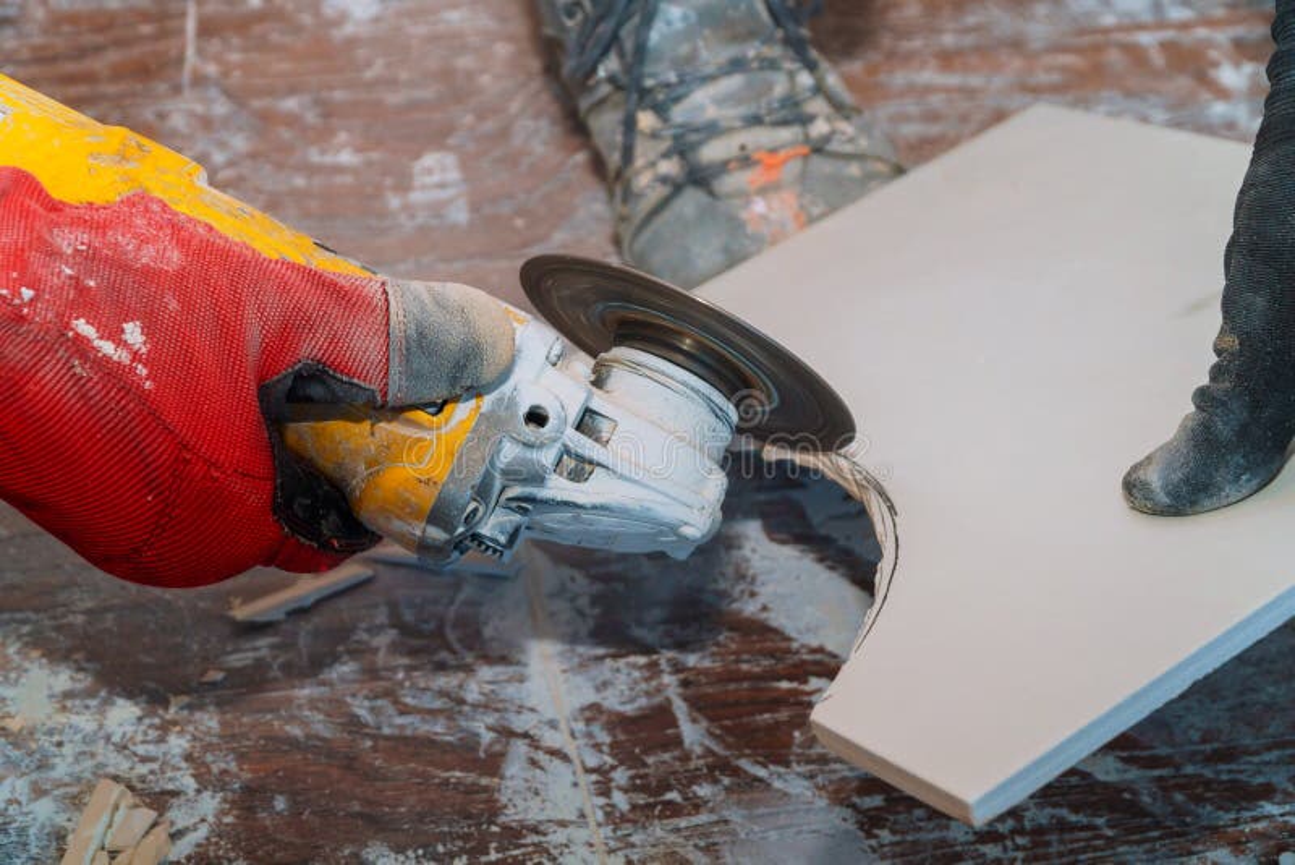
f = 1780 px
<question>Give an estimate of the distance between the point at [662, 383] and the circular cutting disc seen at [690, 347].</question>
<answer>1.6 cm</answer>
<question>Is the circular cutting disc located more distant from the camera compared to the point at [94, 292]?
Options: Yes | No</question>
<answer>Yes</answer>
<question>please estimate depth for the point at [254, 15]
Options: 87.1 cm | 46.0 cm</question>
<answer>87.1 cm</answer>
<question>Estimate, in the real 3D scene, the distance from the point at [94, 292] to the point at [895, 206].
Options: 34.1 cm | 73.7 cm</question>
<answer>34.1 cm</answer>
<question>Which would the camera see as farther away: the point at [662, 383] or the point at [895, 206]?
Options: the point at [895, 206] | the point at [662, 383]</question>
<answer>the point at [895, 206]</answer>
